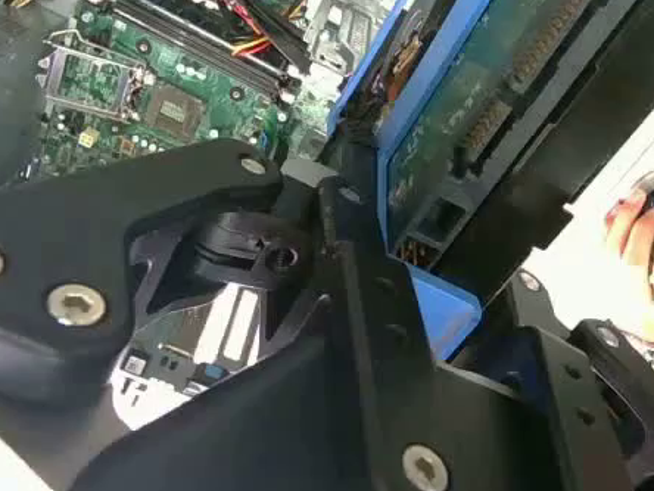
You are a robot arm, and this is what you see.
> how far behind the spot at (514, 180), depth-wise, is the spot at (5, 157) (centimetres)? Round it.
35 cm
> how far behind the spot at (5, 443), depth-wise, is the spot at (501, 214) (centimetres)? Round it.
5 cm
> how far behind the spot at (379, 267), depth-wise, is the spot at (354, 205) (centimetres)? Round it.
2 cm
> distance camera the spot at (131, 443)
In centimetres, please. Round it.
6 cm
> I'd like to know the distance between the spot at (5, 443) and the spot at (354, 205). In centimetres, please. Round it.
7 cm
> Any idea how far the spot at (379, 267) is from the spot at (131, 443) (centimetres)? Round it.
5 cm
